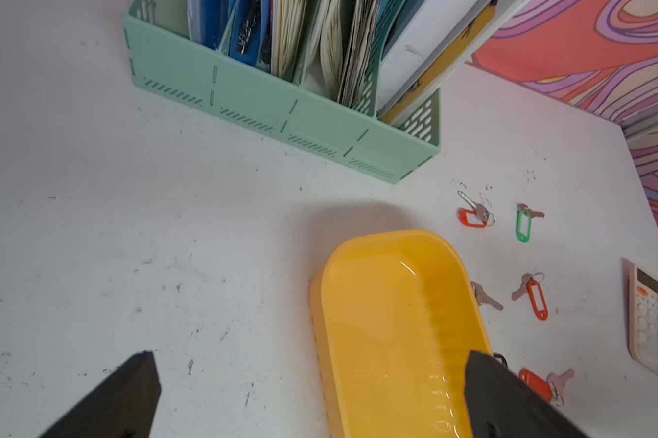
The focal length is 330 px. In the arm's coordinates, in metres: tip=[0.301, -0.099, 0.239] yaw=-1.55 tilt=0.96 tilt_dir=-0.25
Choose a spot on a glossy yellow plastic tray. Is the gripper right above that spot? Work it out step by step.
Glossy yellow plastic tray: pixel (400, 330)
Spot straight below the gripper: (217, 359)
Offset right in the picture ≈ 0.188 m
Offset up in the picture ≈ 0.026 m
Picture right, in the arm's axes = (cos(yaw), sin(yaw)) = (cos(-1.55), sin(-1.55)) = (0.021, -1.000)
Picture up, in the arm's axes = (-sin(yaw), cos(yaw)) = (1.000, 0.021)
Move = offset right · picture right + offset up · picture up = 0.188 · (0.021, -1.000) + 0.026 · (1.000, 0.021) = (0.030, -0.187) m
Target = tip + move = (0.301, -0.099) + (0.030, -0.187) = (0.331, -0.286) m
Distance to move = √(0.030² + (-0.187)²) = 0.189 m
Lined up (within 0.02 m)? 0.189 ≥ 0.02, so no
